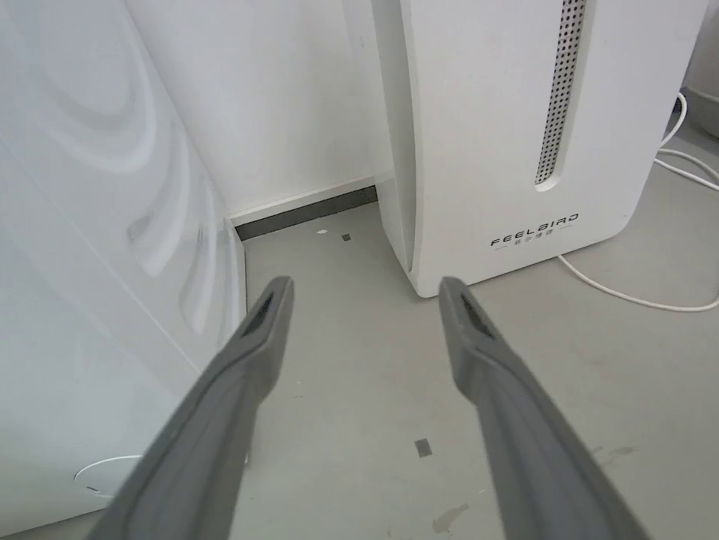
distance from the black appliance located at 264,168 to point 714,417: not in frame
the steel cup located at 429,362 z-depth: not in frame
the white FEELBIRD appliance located at 518,151 distance from point 402,328: 311 millimetres
